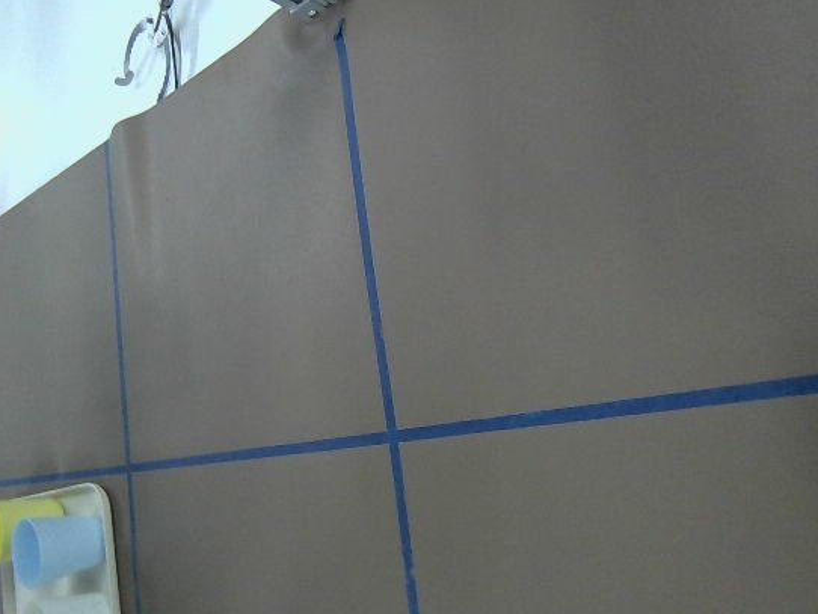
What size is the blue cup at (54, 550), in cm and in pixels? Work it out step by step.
Real size: about 10.7 cm
Opposite edges: (12, 555), (105, 545)
Size in pixels = sqrt((105 - 12)^2 + (555 - 545)^2) = 94 px
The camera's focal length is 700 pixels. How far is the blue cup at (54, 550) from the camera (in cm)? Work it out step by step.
Depth = focal length * real size / size in pixels = 700 * 10.7 / 94 = 79.7 cm
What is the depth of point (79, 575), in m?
0.857
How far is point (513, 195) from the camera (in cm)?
48.9
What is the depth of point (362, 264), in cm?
58.0
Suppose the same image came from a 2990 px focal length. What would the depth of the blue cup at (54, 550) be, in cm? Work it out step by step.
Depth = focal length * real size / size in pixels = 2990 * 10.7 / 94 = 340.4 cm
